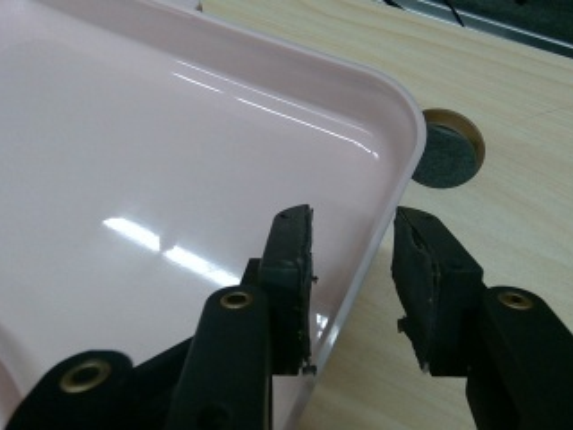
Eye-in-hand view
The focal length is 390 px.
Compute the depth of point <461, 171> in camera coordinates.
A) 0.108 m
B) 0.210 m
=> B
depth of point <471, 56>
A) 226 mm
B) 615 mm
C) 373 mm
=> A
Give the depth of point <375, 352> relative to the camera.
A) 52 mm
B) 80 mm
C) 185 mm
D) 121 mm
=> C
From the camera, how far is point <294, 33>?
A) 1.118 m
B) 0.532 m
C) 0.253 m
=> C
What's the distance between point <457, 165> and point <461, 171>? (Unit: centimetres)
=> 0.4 cm.
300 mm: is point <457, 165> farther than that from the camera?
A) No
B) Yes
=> A
